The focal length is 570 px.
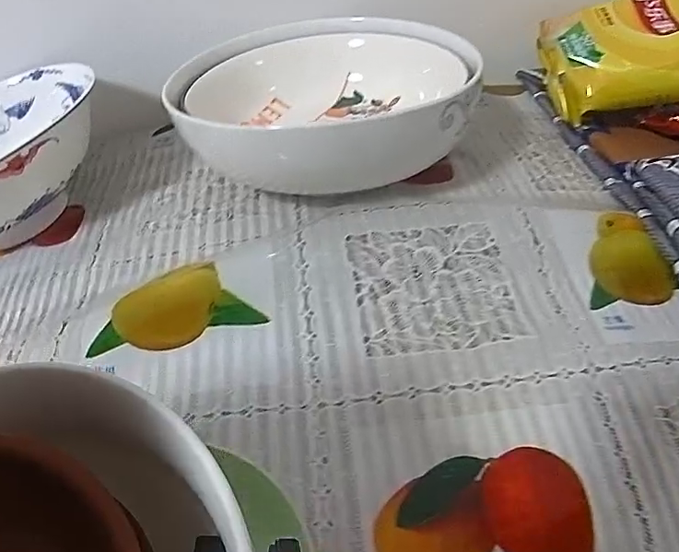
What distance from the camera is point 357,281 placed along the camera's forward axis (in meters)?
0.281

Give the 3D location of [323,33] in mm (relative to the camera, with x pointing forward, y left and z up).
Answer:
(416, 5, 190)

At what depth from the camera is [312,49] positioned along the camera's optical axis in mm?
413

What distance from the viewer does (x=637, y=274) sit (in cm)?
27.9

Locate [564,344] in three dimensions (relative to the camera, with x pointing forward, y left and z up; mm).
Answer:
(247, -104, -26)

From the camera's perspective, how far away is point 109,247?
328 mm

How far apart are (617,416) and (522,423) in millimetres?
45

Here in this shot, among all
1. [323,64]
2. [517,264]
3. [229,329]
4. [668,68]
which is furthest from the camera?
[323,64]

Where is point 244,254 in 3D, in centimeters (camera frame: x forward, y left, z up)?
(29.8, 4.9, 1.2)

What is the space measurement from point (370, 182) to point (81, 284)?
6.84 inches

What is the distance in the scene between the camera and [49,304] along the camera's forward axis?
11.71 inches

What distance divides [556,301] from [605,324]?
1.07 inches

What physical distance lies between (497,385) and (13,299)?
276 millimetres

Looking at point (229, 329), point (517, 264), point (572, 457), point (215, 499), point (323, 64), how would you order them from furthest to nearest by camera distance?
1. point (323, 64)
2. point (517, 264)
3. point (229, 329)
4. point (572, 457)
5. point (215, 499)

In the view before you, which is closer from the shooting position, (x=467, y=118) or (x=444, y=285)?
(x=444, y=285)

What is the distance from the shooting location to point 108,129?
44.9 cm

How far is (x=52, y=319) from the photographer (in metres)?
0.286

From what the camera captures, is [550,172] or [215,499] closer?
[215,499]

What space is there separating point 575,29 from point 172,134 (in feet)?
1.049

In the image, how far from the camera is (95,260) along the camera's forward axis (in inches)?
12.65

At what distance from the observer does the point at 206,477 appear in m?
0.093

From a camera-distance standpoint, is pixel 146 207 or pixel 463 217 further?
pixel 146 207

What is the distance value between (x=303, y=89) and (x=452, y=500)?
31.9 cm
